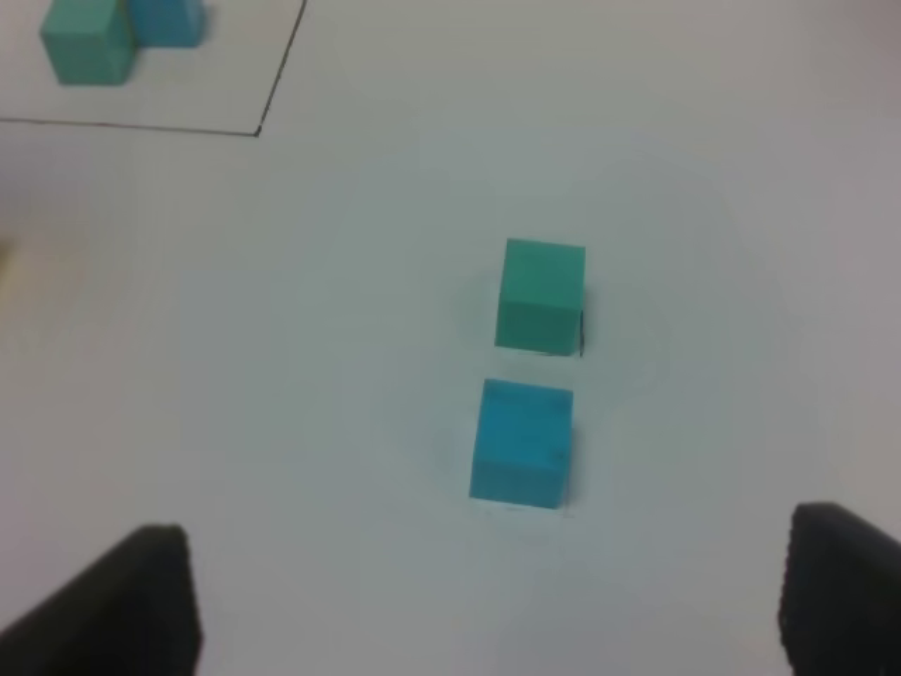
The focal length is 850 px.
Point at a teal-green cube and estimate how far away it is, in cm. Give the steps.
Location: (542, 295)
Opposite edges: (537, 351), (548, 242)
Size in pixels = √((548 - 537)² + (351 - 242)²) = 110 px
Real size ≈ 5.4 cm
Depth = focal length · real size / size in pixels = 850 · 5.4 / 110 = 41.7 cm
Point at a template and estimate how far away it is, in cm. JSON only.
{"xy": [89, 40], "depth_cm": 50.2}
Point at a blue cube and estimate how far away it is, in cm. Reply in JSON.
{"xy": [521, 441], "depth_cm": 36.2}
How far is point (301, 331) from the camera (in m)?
0.43
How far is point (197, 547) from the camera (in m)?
0.36
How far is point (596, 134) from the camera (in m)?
0.53
